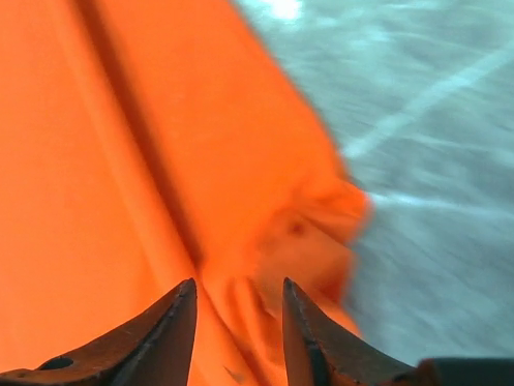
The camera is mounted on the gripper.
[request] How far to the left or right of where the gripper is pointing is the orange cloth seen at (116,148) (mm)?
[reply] left 70
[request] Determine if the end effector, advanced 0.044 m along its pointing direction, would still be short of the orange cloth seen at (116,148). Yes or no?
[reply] yes
